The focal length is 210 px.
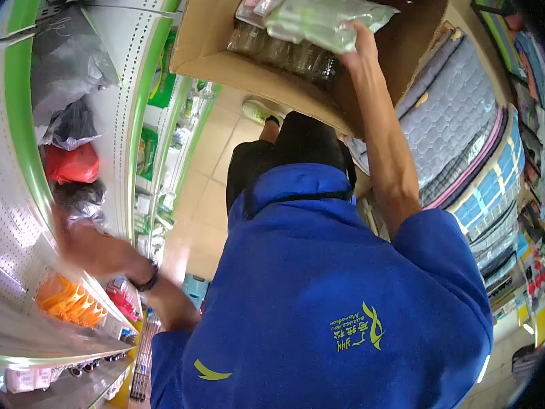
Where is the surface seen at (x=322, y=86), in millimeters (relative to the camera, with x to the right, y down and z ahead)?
(183, -418, 649)

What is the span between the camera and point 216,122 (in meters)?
1.233

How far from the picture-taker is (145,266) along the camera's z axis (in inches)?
9.64

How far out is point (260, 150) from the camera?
0.667 m

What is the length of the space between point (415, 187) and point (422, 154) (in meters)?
0.698

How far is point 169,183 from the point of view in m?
1.485

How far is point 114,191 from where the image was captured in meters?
0.579

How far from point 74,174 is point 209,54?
55.4cm

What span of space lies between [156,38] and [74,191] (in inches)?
21.07

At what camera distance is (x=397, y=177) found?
287 mm

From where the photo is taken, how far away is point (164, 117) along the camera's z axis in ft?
2.347

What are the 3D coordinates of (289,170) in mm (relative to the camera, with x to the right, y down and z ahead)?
(37, -71, 440)

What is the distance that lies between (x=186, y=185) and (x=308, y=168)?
60.63 inches

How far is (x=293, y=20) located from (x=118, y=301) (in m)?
2.538

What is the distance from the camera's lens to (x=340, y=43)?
10.54 inches

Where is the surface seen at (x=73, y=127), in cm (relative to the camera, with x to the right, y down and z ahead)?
(-48.0, -18.7, 30.7)

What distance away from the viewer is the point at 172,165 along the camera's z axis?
1.370m

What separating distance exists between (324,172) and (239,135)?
3.441 feet
